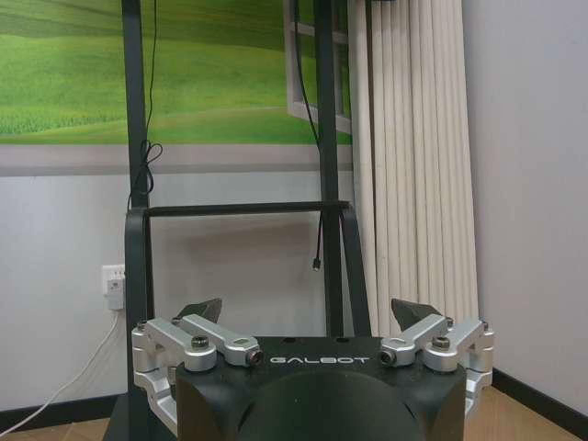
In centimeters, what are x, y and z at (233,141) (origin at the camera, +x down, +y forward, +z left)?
(-24.9, 108.8, 16.8)

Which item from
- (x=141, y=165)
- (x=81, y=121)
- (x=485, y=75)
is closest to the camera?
(x=141, y=165)

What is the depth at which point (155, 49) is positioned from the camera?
40.46 inches

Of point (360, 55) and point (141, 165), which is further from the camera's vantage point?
point (360, 55)

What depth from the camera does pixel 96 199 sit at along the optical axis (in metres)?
1.004

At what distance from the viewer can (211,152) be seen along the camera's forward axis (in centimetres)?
107.4

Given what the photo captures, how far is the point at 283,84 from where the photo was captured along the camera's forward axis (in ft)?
3.669

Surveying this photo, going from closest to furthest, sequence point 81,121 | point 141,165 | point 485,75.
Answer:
point 141,165 < point 81,121 < point 485,75

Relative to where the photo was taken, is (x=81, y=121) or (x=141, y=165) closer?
(x=141, y=165)

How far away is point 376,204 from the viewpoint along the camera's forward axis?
1.049 metres

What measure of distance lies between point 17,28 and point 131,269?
74.8cm

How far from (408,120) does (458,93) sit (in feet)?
0.650

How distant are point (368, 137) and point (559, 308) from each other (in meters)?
0.665

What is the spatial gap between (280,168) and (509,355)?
88.0cm

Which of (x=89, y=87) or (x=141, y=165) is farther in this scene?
(x=89, y=87)

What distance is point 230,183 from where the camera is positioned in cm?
109.0

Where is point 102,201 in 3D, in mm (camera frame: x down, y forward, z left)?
(-63, 1007, 526)

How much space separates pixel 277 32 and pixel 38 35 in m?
0.660

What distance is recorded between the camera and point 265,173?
111.4 cm

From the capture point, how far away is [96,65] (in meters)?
0.993

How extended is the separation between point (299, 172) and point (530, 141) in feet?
2.102

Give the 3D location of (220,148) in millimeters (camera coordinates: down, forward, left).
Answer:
(-227, 1079, 208)

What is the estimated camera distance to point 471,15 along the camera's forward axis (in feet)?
3.641
